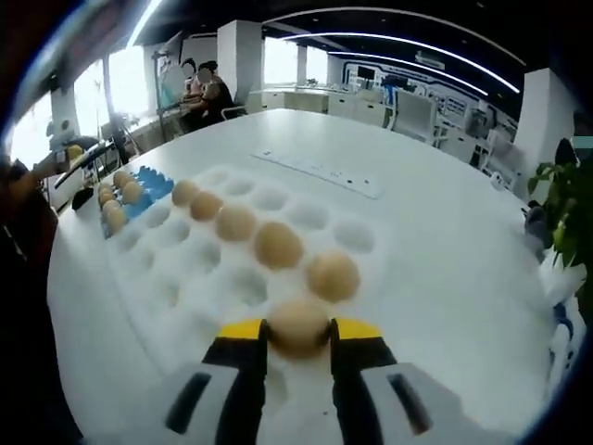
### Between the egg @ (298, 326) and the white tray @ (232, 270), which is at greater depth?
white tray

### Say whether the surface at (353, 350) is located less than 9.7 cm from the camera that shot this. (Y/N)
Y

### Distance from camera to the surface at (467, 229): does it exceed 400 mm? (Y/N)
N

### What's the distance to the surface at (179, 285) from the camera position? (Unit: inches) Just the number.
5.5

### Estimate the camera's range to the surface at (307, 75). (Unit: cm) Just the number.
501.7

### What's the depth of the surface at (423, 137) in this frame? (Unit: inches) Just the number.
53.2

